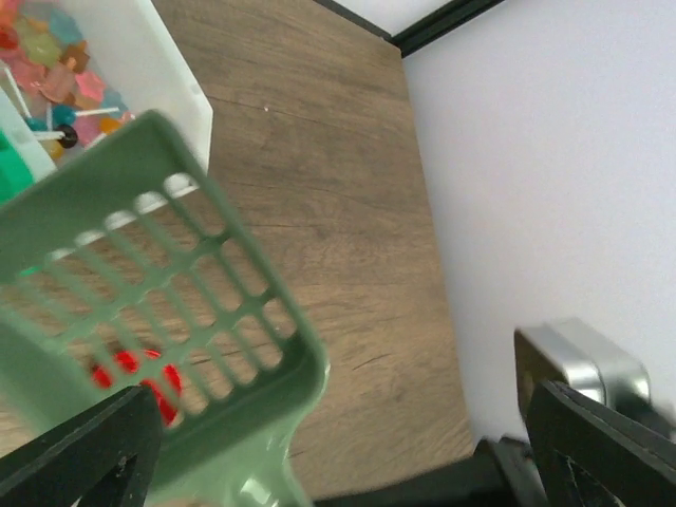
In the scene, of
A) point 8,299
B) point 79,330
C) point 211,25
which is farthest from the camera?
point 211,25

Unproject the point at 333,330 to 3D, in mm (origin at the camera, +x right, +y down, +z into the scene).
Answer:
(-10, 78, 443)

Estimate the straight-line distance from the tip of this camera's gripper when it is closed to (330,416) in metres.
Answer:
0.348

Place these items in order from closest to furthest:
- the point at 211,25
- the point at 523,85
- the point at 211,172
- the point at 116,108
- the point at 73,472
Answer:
the point at 73,472, the point at 116,108, the point at 211,172, the point at 211,25, the point at 523,85

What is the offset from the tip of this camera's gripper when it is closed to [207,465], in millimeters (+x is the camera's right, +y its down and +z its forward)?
(-42, 29, 31)

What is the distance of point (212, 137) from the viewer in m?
0.372

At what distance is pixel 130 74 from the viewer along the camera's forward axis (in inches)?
11.43

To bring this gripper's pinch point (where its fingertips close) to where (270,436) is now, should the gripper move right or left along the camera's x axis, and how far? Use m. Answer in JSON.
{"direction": "left", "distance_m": 0.022}

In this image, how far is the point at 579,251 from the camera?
0.566m

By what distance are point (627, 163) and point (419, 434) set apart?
1.438 feet

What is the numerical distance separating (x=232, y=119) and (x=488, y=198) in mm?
417

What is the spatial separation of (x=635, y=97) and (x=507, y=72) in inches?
6.88

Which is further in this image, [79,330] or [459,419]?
[459,419]

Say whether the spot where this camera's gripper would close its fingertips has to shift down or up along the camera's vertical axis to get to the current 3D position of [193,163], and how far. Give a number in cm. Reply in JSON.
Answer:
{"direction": "up", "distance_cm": 6.1}

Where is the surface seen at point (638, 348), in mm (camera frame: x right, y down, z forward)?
(382, 117, 527)

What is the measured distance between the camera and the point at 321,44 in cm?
51.5

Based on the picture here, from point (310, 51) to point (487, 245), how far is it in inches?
15.09

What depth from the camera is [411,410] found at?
52.2 centimetres

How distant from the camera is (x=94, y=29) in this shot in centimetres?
28.6

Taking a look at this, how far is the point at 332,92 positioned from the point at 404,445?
0.441 m

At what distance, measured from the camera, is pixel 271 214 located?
1.341 feet

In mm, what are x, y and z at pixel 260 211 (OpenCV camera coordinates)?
(-79, -44, 398)

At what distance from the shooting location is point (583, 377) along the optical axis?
0.384ft

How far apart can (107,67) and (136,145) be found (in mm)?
243

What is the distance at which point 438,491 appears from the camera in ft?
0.487

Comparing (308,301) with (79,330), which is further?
(308,301)

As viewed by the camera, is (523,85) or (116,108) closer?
(116,108)
